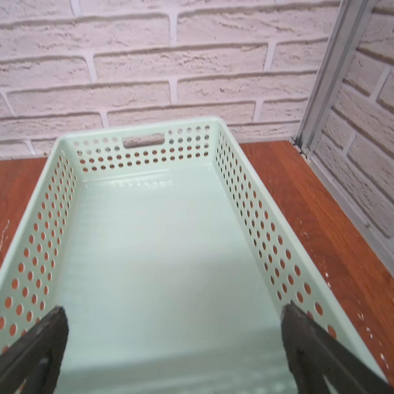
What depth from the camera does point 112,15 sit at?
1.075ft

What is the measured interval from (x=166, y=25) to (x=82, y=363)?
0.430 metres

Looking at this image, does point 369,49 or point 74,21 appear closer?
point 74,21

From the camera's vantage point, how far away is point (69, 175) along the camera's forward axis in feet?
1.080

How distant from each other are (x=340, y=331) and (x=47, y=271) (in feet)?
0.901

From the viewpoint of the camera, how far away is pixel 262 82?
428 millimetres

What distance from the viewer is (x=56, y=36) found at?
13.18 inches

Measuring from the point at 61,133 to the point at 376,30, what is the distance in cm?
55.9

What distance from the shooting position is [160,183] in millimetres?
376

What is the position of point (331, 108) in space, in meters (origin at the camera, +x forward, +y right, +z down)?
(0.439, 0.252, -0.156)

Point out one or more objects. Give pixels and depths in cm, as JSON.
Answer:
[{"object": "pale green perforated basket", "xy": [43, 238], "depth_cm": 23.9}]

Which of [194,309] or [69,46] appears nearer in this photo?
[194,309]

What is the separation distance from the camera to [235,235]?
1.008 feet

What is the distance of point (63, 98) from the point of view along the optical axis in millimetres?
393

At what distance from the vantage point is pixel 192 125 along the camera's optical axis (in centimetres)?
35.2

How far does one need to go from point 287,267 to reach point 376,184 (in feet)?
0.820

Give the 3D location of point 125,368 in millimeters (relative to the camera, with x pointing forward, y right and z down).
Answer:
(201, -67, 148)

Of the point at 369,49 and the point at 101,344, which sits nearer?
the point at 101,344
